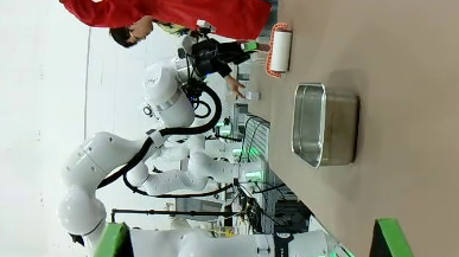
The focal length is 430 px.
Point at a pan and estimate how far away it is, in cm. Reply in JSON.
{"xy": [326, 126], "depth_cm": 59.6}
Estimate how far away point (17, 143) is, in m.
4.290
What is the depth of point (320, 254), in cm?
107.8
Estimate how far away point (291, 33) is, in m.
1.067
